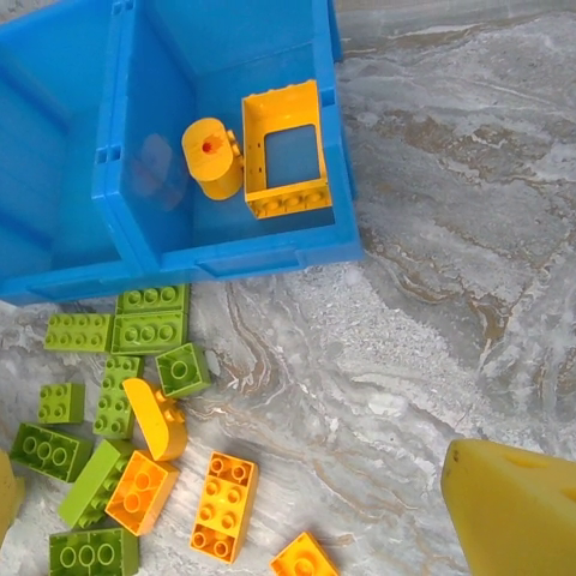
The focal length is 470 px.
Which way should the orange brick at (147, 480) be pushed to move it toward the middle of the photo, left or right?

Right.

Of the gripper's left or right sides in the wrist camera view, which one has the orange brick at (147, 480)?

Left.

To slide the lime green brick at (85, 501) to the horizontal centre of the photo, which way should it move, right or left?

Right.

